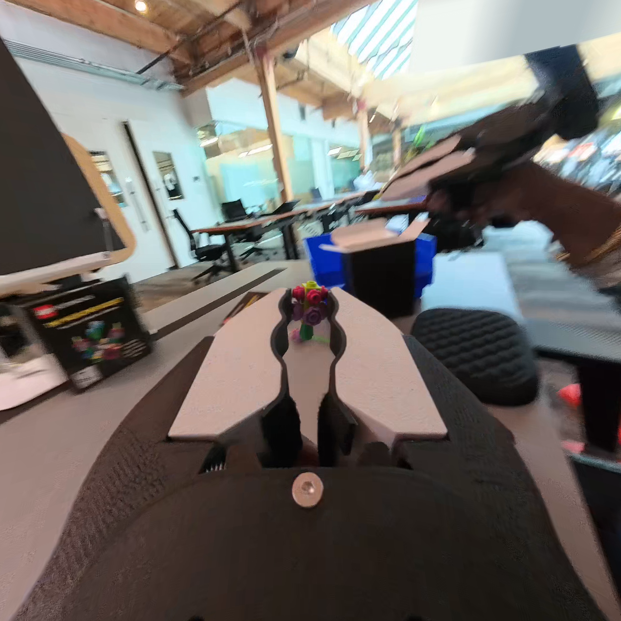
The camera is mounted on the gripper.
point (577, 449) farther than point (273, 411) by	0.25 metres
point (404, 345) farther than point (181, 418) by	0.02 metres
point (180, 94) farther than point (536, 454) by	4.72 metres
